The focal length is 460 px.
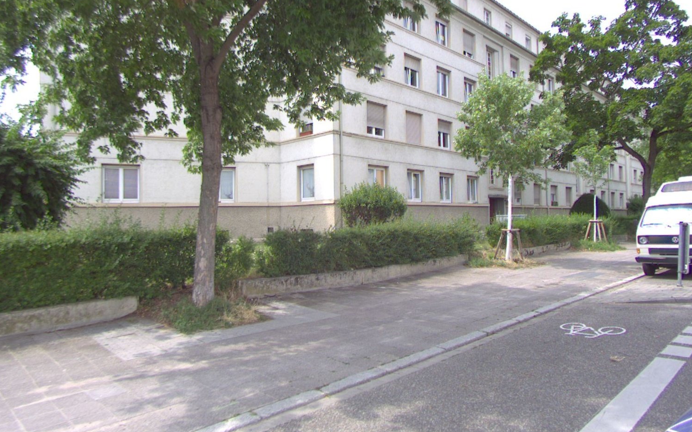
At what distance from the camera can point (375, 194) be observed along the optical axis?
49.5 feet

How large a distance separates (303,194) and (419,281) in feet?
39.7

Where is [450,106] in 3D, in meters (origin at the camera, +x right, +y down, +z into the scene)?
(6.17, -6.22, 27.66)

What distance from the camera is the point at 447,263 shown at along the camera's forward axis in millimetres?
13553

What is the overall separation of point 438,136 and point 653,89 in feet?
35.8

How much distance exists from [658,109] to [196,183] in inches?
905

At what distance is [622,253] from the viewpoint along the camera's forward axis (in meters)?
18.9

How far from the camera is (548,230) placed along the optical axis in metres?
19.6

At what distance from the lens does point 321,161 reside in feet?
68.9

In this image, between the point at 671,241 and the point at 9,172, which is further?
the point at 671,241

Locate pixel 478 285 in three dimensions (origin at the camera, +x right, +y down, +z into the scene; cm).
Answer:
(291, 148, 1053)

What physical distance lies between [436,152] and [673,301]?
60.7 ft

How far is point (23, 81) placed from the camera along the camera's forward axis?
17.9 feet

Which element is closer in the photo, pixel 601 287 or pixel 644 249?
pixel 601 287

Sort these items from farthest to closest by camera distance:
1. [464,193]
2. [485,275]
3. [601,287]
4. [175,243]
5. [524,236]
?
[464,193] → [524,236] → [485,275] → [601,287] → [175,243]

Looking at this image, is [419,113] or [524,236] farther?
[419,113]

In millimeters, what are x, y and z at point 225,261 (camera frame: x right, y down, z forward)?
(-2217, 818, 8383)

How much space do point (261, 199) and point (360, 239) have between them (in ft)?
41.4

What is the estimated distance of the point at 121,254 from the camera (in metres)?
6.86

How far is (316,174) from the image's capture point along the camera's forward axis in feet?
69.8

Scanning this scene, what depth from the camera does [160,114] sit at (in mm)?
6732

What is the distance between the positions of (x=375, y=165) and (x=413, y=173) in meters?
3.22

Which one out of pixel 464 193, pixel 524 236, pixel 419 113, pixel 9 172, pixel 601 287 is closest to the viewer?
pixel 9 172
